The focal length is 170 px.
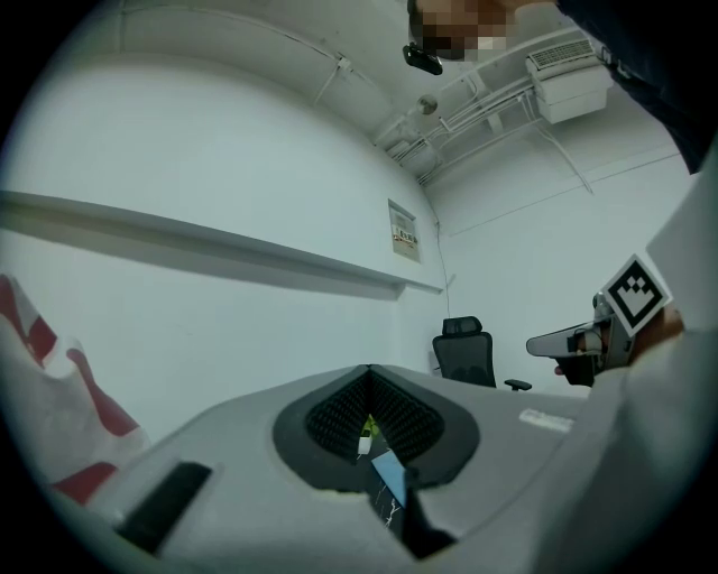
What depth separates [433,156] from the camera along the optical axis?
170.7 cm

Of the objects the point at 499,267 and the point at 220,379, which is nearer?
the point at 220,379

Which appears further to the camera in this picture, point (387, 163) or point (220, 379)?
point (387, 163)

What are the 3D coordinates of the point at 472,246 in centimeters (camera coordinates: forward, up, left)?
(161.0, 42.0, -118.4)

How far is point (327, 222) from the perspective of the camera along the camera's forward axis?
2.948ft

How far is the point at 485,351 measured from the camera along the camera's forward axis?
1.151 metres

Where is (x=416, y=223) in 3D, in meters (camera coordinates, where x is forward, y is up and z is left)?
(1.668, 0.644, -0.566)

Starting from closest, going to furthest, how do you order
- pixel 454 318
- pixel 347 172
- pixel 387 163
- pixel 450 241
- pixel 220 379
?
pixel 220 379 < pixel 347 172 < pixel 454 318 < pixel 387 163 < pixel 450 241

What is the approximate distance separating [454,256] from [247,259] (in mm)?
1907

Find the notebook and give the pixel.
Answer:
(388, 475)

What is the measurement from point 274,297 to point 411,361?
1.060m

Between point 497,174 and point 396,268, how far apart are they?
5.505ft

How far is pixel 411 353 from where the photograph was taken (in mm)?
1231

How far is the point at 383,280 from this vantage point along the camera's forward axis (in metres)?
1.326

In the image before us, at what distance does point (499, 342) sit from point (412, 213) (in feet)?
5.075

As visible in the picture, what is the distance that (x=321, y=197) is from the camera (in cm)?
90.5

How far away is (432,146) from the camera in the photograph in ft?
5.055

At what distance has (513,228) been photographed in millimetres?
1291
